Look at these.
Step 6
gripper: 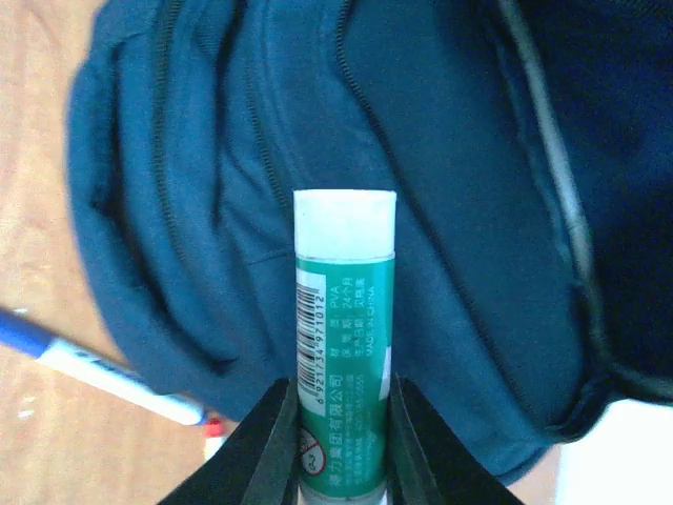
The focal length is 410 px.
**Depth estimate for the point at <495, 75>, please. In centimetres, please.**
21.2

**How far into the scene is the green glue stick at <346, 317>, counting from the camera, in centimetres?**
7.5

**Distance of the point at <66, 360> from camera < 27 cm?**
Yes

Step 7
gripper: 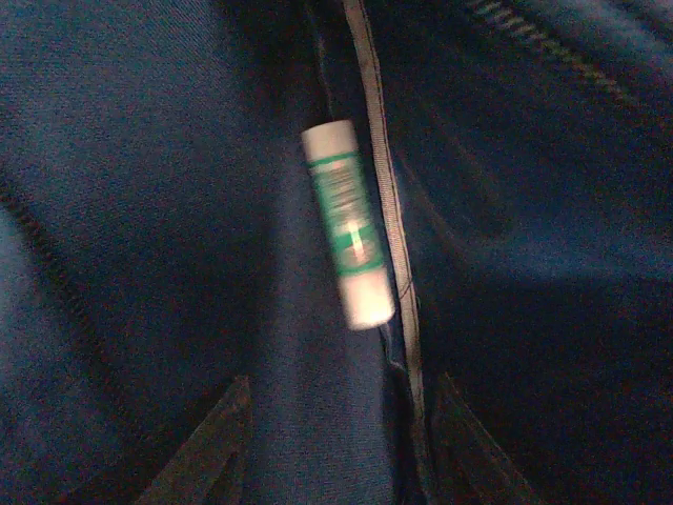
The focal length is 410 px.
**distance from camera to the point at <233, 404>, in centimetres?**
8.0

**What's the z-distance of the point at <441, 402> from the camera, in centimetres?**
8.7

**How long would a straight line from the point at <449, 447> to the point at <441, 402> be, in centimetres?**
0.9

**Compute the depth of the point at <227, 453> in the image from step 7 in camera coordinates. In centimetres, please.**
7.9

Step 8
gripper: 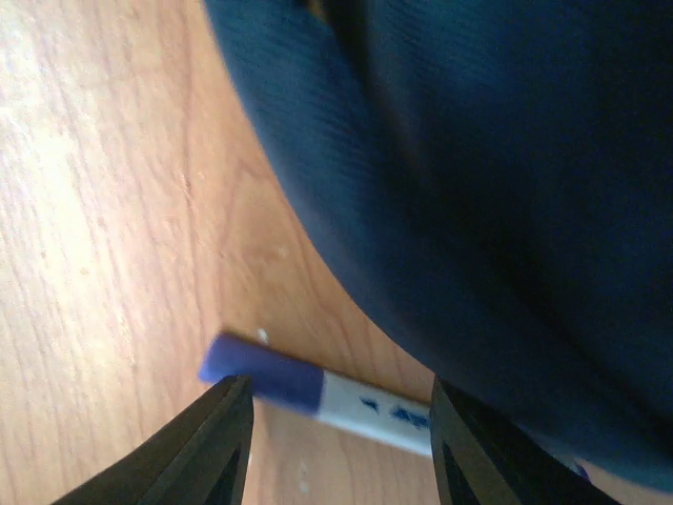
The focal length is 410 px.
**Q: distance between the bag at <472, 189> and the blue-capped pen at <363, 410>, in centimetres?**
6.4

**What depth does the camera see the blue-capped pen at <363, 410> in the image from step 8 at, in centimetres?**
11.0

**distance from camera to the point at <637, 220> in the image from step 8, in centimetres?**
10.1

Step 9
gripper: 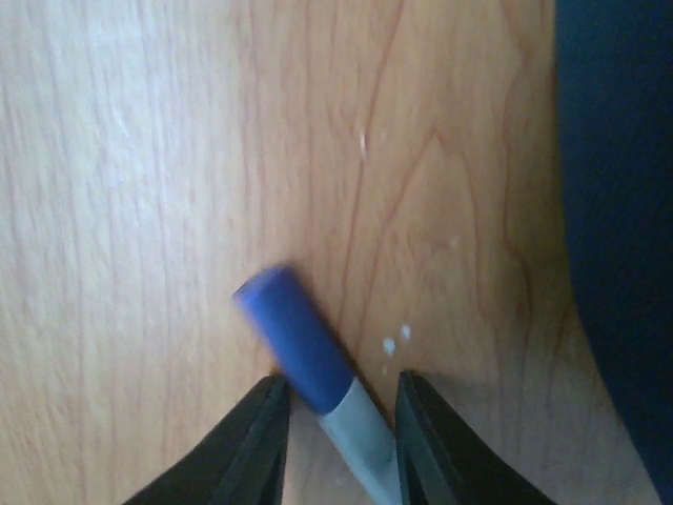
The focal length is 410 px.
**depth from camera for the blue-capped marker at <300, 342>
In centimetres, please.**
8.4

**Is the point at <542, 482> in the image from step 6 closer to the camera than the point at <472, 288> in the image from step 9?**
No

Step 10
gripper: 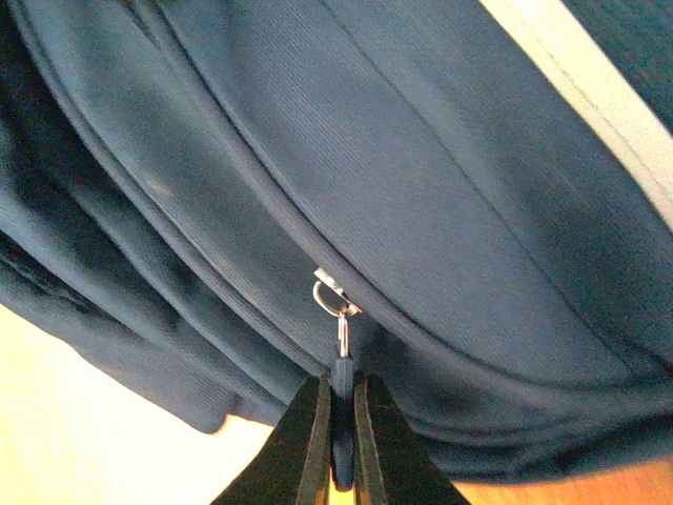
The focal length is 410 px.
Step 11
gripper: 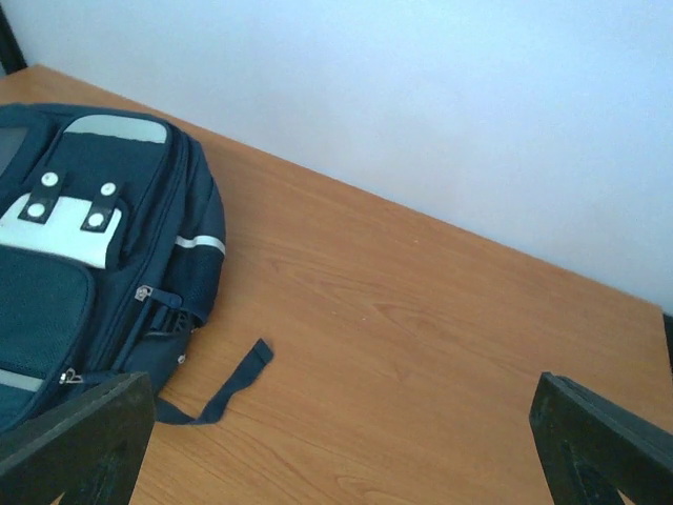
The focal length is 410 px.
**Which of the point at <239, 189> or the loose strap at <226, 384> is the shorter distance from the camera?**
loose strap at <226, 384>

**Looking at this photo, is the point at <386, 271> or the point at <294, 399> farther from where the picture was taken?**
point at <386, 271>

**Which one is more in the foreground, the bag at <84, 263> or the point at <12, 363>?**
point at <12, 363>

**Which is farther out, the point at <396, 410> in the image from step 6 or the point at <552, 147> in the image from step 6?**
point at <552, 147> in the image from step 6

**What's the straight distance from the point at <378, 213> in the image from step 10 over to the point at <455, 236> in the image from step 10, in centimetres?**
1.6

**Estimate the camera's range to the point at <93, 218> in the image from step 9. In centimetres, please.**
8.5

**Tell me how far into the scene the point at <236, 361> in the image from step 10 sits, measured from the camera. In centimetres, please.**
9.8

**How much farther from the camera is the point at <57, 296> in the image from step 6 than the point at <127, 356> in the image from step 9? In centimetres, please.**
10.4

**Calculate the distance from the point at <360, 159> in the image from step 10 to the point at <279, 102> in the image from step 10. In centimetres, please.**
1.9

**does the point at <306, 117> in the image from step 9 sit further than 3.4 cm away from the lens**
Yes

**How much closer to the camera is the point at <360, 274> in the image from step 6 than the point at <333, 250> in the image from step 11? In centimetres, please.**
47.3

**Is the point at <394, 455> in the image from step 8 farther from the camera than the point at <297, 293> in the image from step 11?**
No

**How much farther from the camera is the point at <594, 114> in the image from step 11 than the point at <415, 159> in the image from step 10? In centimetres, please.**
36.9

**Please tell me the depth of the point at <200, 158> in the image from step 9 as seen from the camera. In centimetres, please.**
8.1

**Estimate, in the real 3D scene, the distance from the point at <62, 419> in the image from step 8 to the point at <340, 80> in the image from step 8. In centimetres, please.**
10.5

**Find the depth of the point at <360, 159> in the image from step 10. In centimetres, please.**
7.9

